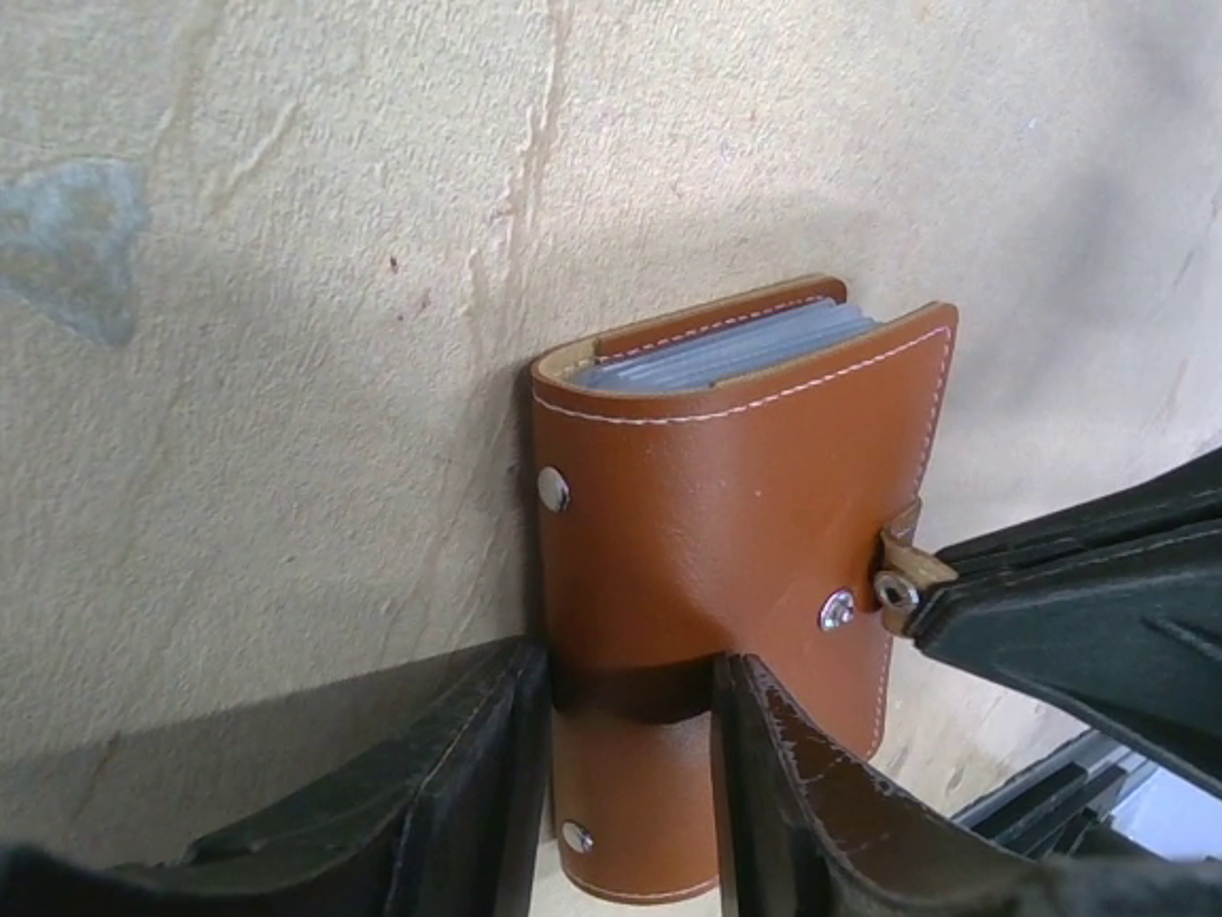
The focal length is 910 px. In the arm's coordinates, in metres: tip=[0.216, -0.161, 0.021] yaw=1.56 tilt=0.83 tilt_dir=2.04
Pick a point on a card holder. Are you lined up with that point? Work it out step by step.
Card holder: pixel (722, 489)
Where the gripper would land if lowered vertically: (629, 667)
Gap right in the image ~ 0.009 m
Gap up in the image ~ 0.033 m
Image right, in the arm's axes = (cos(yaw), sin(yaw)) = (cos(1.56), sin(1.56)) = (0.011, 1.000)
Image up, in the arm's axes = (-sin(yaw), cos(yaw)) = (-1.000, 0.011)
Move = gap right * image right + gap up * image up = 0.009 * (0.011, 1.000) + 0.033 * (-1.000, 0.011) = (-0.033, 0.009) m
Goal = tip + move = (0.216, -0.161) + (-0.033, 0.009) = (0.183, -0.152) m
Distance to move = sqrt((-0.033)**2 + 0.009**2) = 0.034 m
Lined up (within 0.02 m)? 0.034 >= 0.02, so no
